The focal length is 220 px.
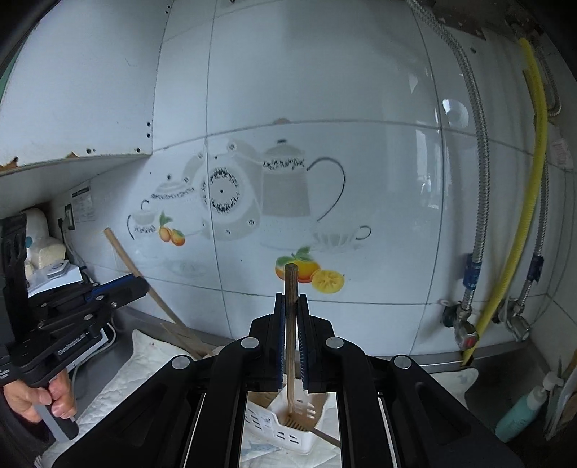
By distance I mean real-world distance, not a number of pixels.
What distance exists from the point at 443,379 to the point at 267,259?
1.247 ft

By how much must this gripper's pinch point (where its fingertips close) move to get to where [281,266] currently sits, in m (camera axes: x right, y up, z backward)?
(-0.011, 0.005, -0.192)

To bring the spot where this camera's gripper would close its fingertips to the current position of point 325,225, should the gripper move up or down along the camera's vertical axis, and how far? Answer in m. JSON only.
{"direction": "up", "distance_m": 0.062}

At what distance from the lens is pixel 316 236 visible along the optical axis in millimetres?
295

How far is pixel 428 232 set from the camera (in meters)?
0.25

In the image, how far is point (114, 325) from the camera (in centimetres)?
50.8

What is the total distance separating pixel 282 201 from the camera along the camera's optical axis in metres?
0.29

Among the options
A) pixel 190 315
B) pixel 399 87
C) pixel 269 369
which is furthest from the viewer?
pixel 190 315

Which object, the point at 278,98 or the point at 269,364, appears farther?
the point at 278,98

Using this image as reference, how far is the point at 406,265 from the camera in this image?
0.27 metres

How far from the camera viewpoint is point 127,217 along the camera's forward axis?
1.241 feet

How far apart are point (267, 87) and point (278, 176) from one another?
0.13m

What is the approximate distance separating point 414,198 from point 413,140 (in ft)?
0.25

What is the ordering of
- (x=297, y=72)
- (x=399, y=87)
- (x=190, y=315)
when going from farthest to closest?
(x=190, y=315) → (x=297, y=72) → (x=399, y=87)

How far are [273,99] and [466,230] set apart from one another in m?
0.32

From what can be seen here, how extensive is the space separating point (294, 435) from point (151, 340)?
1.292 ft

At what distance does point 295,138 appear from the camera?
263 mm

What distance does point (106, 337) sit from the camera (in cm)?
45.5

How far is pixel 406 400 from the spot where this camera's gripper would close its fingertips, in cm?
9.2

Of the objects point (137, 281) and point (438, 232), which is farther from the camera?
point (438, 232)

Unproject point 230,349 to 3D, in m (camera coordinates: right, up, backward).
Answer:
(-0.020, -0.037, -0.071)

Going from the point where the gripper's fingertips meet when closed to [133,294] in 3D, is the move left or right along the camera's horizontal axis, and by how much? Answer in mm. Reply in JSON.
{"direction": "left", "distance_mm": 135}

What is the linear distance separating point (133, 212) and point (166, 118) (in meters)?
0.20

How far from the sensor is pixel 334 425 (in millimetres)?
292

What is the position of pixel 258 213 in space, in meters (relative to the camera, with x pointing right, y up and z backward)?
(-0.041, 0.044, -0.305)

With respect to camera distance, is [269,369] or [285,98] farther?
[285,98]

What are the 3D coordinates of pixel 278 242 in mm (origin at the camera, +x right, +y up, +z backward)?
(-12, 5, -310)
